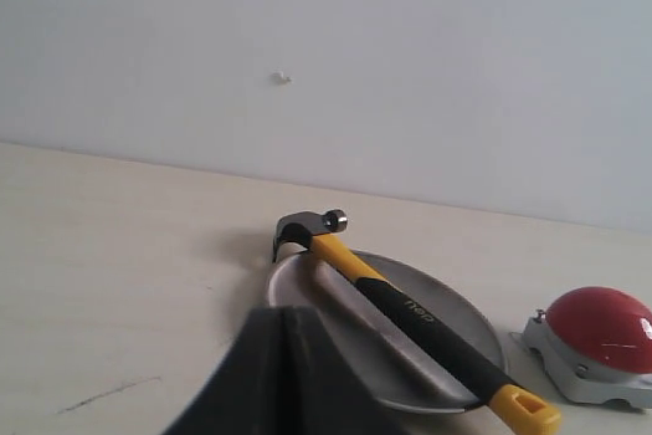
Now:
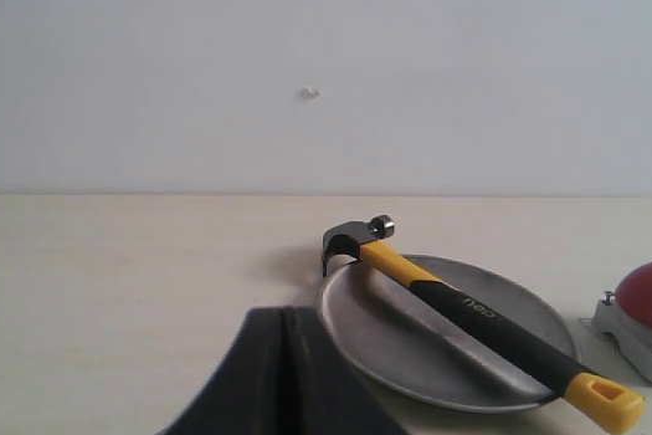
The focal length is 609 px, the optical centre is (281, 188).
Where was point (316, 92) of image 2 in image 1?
[287, 78]
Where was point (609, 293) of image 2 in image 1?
[540, 312]
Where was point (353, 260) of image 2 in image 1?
[303, 249]
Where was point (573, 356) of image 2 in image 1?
[501, 367]
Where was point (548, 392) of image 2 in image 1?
[474, 399]
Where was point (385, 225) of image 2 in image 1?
[339, 219]
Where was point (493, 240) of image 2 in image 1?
[438, 247]
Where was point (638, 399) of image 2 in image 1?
[557, 415]
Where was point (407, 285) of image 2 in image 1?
[354, 280]
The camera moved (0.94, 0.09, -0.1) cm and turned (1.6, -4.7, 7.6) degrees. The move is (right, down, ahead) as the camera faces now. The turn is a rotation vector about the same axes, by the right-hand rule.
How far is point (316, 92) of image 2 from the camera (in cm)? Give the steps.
In image 1: (287, 78)
Lens distortion: small
Without the rotation = (287, 78) rotated by (-1.6, 4.7, -7.6) degrees = (323, 92)
Parallax in x = 323 - 316 = 7 px, too small to triangulate
Estimated depth ≈ 65.8 cm
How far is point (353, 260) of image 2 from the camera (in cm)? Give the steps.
In image 1: (303, 249)
Lens distortion: small
Without the rotation = (303, 249) rotated by (-1.6, 4.7, -7.6) degrees = (362, 260)
Parallax in x = 362 - 353 = 9 px, too small to triangulate
Estimated depth ≈ 57.7 cm
